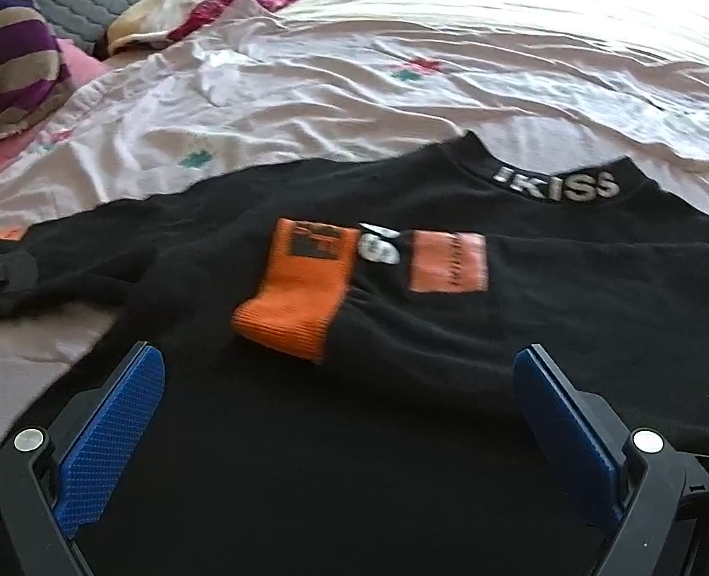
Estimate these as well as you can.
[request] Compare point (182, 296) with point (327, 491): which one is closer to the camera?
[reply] Point (327, 491)
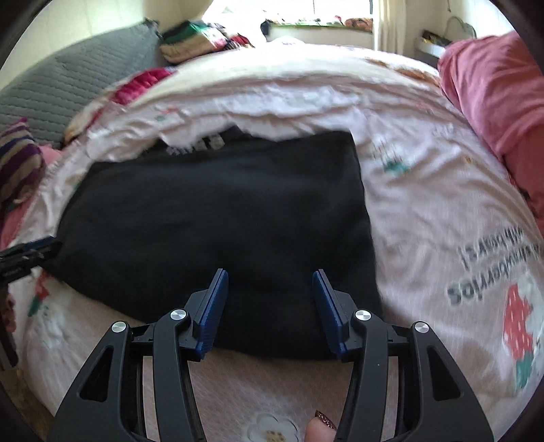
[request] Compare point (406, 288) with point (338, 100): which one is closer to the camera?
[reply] Point (406, 288)
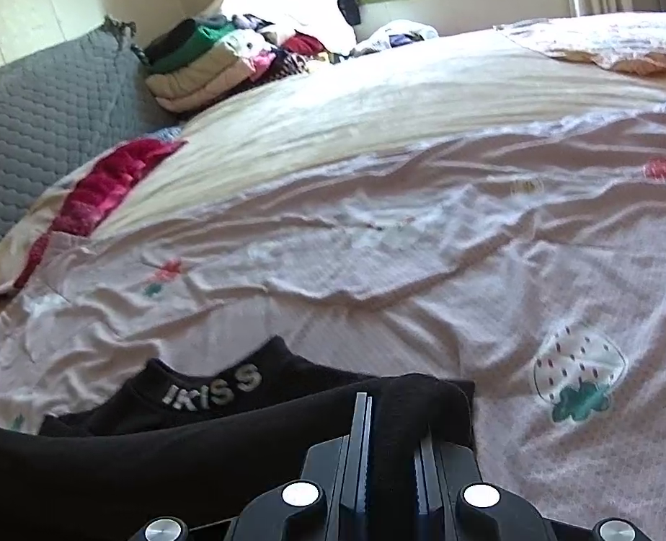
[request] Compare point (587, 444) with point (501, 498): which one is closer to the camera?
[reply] Point (501, 498)
